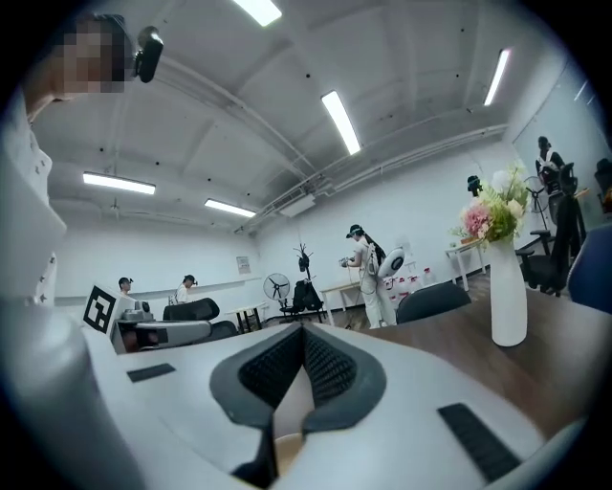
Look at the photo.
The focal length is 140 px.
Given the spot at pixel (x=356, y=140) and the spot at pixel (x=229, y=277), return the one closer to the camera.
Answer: spot at pixel (x=356, y=140)
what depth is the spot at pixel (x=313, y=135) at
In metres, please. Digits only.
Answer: 2.34
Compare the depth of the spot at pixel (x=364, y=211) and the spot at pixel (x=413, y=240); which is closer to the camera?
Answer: spot at pixel (x=413, y=240)
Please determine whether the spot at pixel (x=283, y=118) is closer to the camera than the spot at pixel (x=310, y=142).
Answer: Yes
